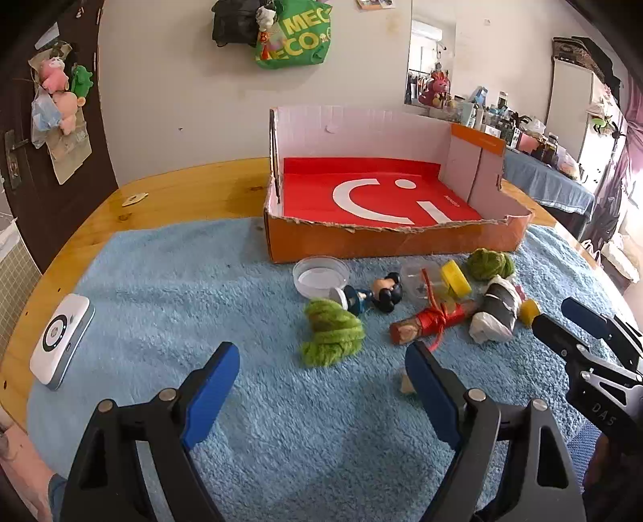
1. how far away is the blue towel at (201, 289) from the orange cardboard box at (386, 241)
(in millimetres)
153
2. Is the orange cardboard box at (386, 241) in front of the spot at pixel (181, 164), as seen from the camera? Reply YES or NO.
YES
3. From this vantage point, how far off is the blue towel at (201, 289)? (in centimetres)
17.9
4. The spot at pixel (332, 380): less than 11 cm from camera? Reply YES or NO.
NO
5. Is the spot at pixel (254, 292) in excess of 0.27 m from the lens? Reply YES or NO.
NO
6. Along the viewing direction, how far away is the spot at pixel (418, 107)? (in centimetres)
109.2
